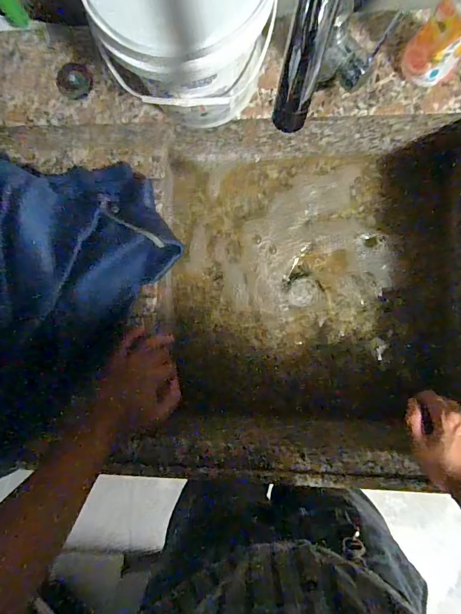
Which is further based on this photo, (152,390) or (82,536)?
(82,536)

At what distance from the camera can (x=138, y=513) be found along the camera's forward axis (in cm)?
139.2

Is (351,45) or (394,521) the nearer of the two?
(351,45)

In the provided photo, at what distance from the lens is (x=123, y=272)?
22.35 inches

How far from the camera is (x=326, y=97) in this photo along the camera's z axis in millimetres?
515

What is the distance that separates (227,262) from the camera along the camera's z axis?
0.72 m

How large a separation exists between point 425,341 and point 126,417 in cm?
48.6

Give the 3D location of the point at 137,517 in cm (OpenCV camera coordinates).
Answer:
(-31.8, 72.3, 138.6)

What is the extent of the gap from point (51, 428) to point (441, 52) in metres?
0.62

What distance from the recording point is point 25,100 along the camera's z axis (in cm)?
55.4

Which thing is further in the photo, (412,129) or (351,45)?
(412,129)

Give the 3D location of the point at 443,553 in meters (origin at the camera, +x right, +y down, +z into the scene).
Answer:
(0.681, 0.790, 1.293)

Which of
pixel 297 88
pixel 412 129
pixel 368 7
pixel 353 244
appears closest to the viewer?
pixel 297 88

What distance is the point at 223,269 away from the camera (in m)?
0.72

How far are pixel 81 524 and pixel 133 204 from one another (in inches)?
44.83

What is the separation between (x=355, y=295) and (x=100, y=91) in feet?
1.66

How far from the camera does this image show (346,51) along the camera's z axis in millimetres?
444

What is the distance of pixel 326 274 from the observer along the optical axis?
72.2 cm

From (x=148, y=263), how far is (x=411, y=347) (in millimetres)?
452

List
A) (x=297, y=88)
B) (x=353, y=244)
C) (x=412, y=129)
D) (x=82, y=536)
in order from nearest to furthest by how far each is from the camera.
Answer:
(x=297, y=88)
(x=412, y=129)
(x=353, y=244)
(x=82, y=536)

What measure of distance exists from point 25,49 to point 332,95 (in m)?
0.41

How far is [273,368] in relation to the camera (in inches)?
28.51

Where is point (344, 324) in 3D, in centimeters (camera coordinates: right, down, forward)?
(20.5, 3.2, 72.4)
